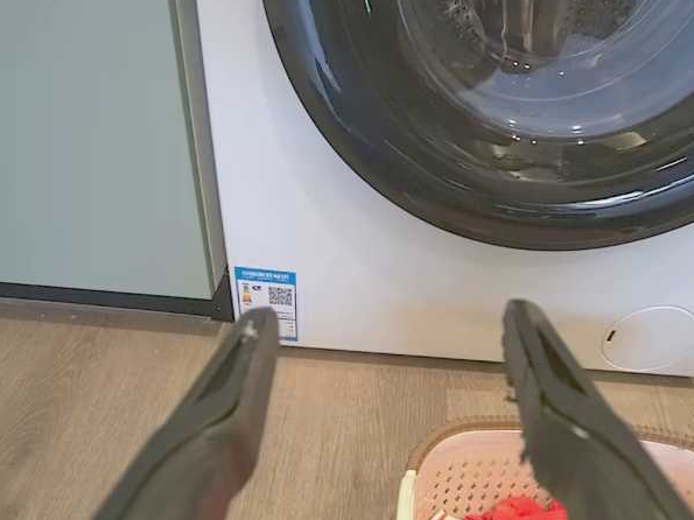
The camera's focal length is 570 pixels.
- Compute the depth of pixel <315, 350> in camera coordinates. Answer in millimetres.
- 744 millimetres
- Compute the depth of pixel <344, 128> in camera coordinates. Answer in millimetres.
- 486 millimetres
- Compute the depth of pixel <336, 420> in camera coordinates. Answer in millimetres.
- 662 millimetres
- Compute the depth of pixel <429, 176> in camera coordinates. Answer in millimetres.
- 505 millimetres
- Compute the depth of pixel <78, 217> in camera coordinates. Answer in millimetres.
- 627 millimetres
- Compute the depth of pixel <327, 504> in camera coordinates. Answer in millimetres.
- 582 millimetres
